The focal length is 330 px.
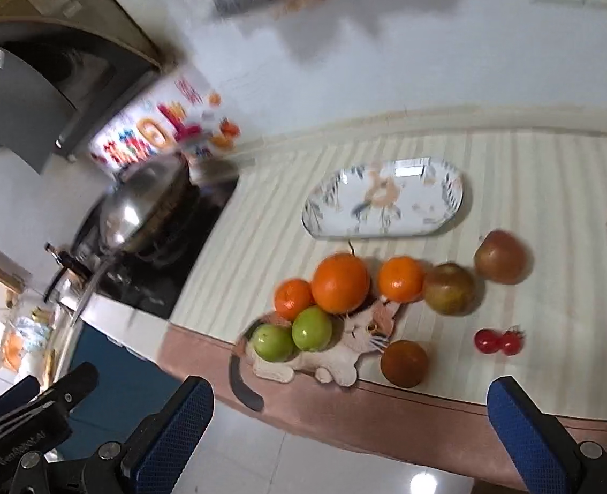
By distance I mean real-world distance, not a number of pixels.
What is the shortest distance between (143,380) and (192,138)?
3.494ft

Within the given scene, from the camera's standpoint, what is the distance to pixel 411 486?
2.817ft

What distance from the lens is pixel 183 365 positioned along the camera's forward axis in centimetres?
58.8

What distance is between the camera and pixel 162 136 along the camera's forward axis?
0.932m

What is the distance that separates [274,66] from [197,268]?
1.529 ft

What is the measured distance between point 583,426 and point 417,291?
271mm

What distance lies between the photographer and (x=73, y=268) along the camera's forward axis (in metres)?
1.098

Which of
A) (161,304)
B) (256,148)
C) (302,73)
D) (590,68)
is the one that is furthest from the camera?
(256,148)

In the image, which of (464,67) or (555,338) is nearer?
(555,338)

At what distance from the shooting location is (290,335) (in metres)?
0.470

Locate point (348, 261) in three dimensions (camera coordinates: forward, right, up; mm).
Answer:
(439, 60, -19)

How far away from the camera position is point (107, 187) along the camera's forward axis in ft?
4.256

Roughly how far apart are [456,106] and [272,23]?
375 millimetres

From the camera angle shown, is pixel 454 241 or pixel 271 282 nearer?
pixel 454 241

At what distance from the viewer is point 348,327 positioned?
1.483 feet

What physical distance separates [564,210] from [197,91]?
800 mm

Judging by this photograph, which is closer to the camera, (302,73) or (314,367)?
(314,367)

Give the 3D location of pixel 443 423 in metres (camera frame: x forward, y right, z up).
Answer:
(0.313, 0.155, -0.198)

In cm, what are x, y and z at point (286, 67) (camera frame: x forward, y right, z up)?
(60.2, -4.5, 36.2)

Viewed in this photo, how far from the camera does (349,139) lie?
700 mm

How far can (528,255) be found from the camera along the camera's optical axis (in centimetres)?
36.8

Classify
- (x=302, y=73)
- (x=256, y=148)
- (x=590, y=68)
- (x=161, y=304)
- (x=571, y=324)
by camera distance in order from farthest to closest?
(x=256, y=148)
(x=161, y=304)
(x=302, y=73)
(x=590, y=68)
(x=571, y=324)

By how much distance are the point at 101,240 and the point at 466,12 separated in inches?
36.11
